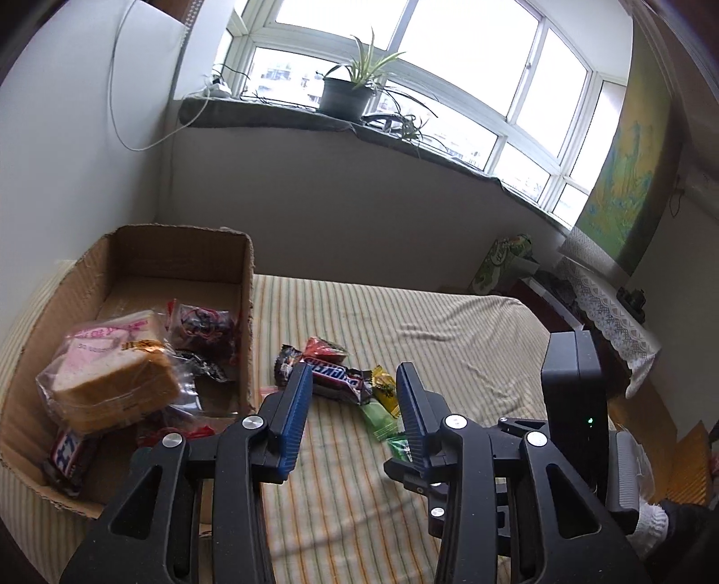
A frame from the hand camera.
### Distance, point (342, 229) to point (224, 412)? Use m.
I'd say 0.643 metres.

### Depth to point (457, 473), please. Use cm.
That's 5.6 centimetres.

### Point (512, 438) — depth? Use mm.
Estimated at 67 millimetres.

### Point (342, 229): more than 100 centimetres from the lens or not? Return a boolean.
false

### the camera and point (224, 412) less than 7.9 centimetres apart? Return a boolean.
false

